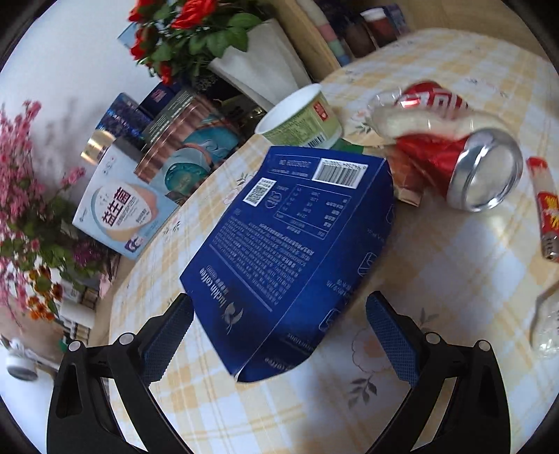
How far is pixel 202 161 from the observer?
1.226 ft

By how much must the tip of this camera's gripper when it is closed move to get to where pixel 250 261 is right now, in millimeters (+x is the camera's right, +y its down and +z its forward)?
(-18, -16, 6)

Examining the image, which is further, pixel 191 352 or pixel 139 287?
pixel 139 287

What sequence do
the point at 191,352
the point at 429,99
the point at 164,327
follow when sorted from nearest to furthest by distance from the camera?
the point at 164,327
the point at 429,99
the point at 191,352

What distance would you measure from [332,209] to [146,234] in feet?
1.798

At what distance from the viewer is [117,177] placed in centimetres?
38.5

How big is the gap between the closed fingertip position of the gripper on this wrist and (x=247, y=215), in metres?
0.064

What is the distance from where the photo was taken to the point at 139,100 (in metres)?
0.491

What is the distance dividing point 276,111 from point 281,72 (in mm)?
191

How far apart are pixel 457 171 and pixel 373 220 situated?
54 mm

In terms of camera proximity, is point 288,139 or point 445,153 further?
point 288,139

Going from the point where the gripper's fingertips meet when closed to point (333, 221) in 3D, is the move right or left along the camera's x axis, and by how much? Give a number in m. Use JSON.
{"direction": "right", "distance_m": 0.030}

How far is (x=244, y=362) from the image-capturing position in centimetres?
9.7

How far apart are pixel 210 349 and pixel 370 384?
14.0 centimetres

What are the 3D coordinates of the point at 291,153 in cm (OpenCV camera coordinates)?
(1.1, -6.3, 16.6)

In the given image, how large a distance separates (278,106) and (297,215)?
0.168 meters

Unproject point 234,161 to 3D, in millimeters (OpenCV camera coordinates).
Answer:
(-74, -119, 344)

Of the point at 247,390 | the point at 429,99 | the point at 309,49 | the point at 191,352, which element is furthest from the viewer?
the point at 309,49

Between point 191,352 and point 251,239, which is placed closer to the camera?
point 251,239

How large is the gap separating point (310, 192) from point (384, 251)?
62 mm

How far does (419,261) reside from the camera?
11.0cm

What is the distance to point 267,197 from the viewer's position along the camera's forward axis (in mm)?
163

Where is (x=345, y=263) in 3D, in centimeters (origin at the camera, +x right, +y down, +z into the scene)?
(3.3, 1.5, 10.1)

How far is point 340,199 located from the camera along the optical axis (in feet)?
0.385

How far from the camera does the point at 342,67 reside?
1.071 ft

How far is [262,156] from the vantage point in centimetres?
29.1

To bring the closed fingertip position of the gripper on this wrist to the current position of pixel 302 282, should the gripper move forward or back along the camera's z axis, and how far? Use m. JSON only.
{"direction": "back", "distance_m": 0.026}
